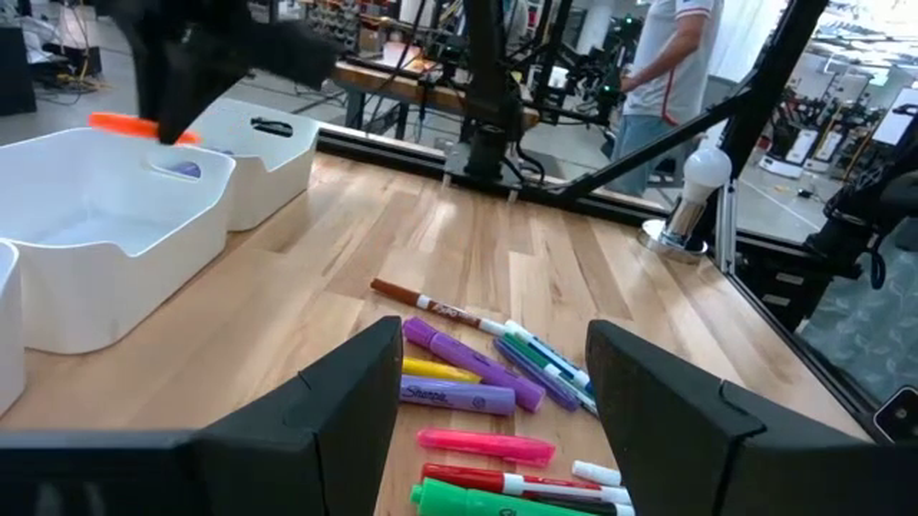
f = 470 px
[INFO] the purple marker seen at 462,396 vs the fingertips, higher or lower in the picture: lower
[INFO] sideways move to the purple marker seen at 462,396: 1.0 centimeters to the left
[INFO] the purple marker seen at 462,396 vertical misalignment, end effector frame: 13.7 centimeters down
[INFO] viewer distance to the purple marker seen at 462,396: 31.3 centimeters
